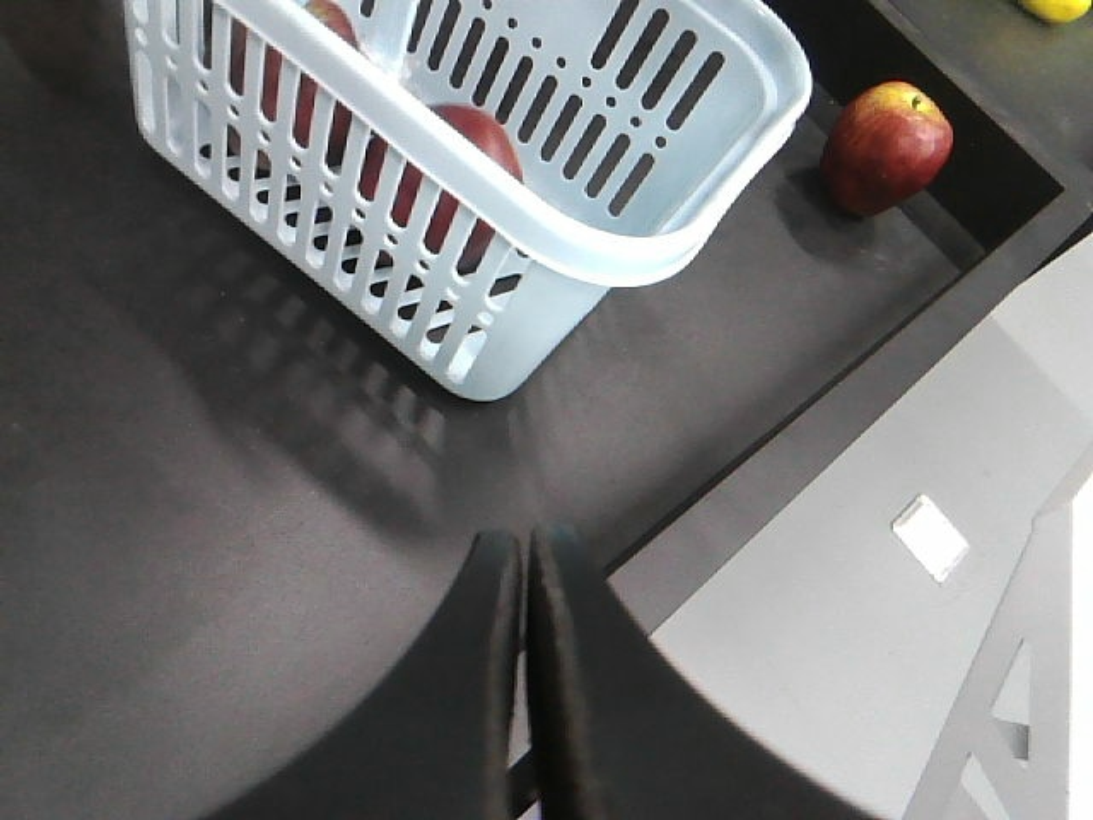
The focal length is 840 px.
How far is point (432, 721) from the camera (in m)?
0.07
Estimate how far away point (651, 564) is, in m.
0.31
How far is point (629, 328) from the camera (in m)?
0.46
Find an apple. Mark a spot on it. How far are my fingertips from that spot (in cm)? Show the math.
Where the fingertips would meet: at (529, 586), depth: about 12.0 cm
Apple: at (890, 140), depth: about 52.7 cm
Ahead = object depth - fingertip depth = 52.7 - 12.0 = 40.7 cm
Right of the fingertips: about 22.5 cm
Down from the fingertips: about -17.6 cm
Distance = sqrt(ahead^2 + right^2 + down^2) = sqrt(40.7^2 + 22.5^2 + (-17.6)^2) = 49.7 cm
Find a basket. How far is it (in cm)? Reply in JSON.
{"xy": [642, 110], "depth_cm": 41.9}
